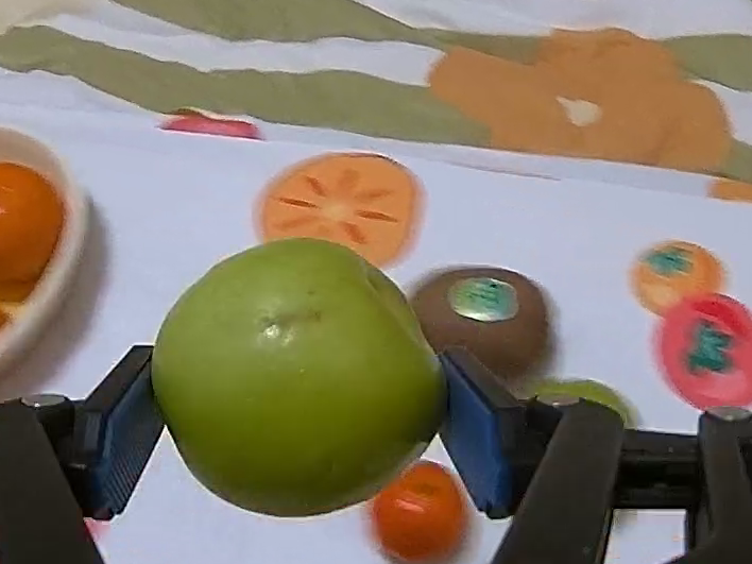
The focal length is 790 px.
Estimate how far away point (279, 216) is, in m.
0.405
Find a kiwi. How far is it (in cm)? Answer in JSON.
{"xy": [478, 320], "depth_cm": 30.1}
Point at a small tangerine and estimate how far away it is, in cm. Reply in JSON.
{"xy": [420, 511], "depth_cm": 25.6}
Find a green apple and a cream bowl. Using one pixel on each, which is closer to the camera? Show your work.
Green apple: at (297, 389), depth ≈ 11.3 cm
Cream bowl: at (58, 267), depth ≈ 35.2 cm
Compare the depths: 11.3 < 35.2
Closer: green apple
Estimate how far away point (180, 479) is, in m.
0.305
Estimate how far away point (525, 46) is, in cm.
76.9
